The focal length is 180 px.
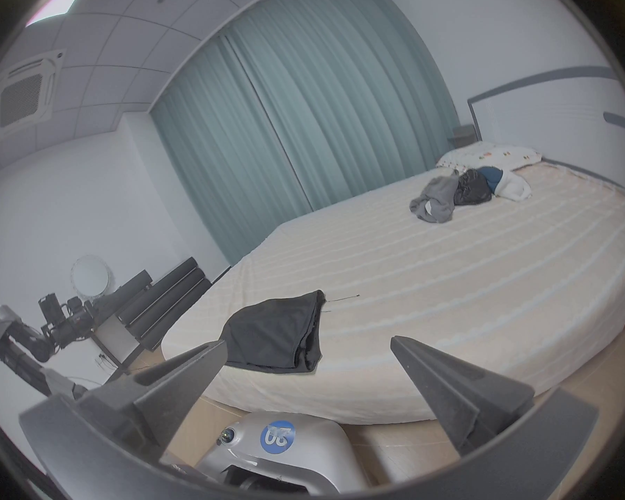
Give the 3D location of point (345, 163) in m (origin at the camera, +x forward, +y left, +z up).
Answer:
(1.614, -0.317, 0.825)

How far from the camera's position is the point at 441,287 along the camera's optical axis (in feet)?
1.08

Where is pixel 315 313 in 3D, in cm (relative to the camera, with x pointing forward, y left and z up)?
(41.9, -0.8, -15.1)

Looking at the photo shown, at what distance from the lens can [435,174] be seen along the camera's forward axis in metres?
1.04

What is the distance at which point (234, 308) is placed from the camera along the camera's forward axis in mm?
617

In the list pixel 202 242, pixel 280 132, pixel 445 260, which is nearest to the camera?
pixel 445 260

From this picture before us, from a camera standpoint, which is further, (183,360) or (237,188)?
(237,188)

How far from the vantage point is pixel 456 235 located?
43.6cm

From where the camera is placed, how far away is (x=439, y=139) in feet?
4.39

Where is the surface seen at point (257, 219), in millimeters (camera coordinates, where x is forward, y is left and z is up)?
(2152, 681, 381)

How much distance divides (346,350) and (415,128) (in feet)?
6.08

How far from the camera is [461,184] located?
55.3 cm

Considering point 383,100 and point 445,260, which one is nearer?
point 445,260

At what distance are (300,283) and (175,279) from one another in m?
2.10

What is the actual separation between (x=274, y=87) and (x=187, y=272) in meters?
2.38

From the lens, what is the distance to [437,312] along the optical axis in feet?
0.94

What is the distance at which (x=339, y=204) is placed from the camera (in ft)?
4.88

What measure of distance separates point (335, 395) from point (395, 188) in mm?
1251

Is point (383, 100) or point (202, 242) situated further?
point (202, 242)

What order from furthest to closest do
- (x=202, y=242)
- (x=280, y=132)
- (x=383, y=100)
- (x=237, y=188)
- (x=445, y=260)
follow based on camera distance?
(x=202, y=242) → (x=237, y=188) → (x=280, y=132) → (x=383, y=100) → (x=445, y=260)

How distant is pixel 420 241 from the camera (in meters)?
0.50

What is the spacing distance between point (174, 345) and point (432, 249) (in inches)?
38.07

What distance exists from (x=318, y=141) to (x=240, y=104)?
0.97 meters
